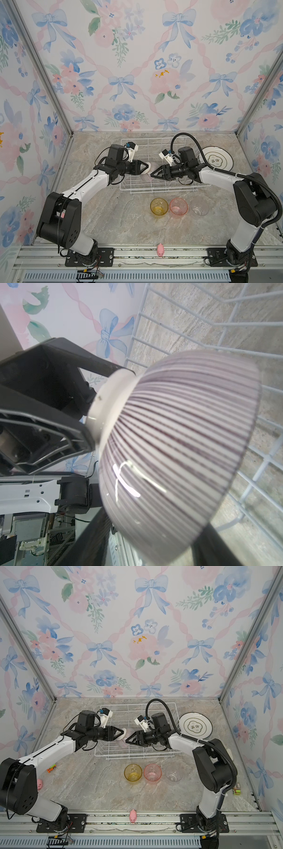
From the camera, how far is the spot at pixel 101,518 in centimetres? 8
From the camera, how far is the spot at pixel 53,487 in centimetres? 39
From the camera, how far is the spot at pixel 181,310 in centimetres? 31
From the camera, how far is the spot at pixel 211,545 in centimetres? 6
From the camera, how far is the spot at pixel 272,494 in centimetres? 14
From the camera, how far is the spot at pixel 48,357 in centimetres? 13
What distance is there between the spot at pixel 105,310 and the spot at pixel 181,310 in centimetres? 32
